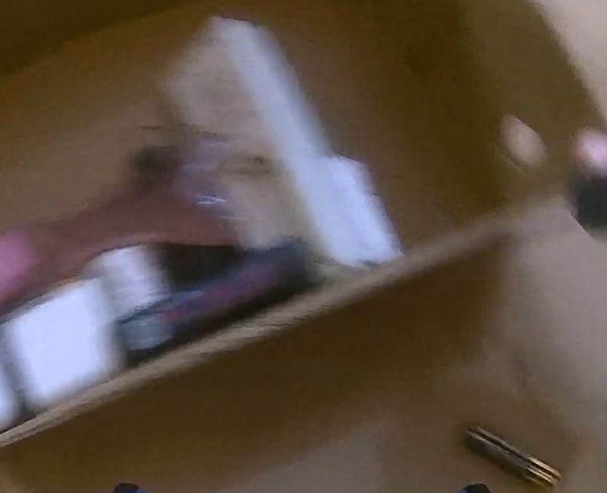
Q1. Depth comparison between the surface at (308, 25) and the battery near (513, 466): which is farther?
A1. The surface at (308, 25).

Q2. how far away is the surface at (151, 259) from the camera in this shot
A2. 0.188m.

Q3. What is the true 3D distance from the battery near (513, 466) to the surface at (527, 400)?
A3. 0.029m.

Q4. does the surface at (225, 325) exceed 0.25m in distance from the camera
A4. No.

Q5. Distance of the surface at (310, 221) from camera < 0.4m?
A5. Yes.

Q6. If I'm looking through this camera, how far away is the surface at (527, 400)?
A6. 0.186m.

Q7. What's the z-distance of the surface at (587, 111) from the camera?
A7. 0.164m.

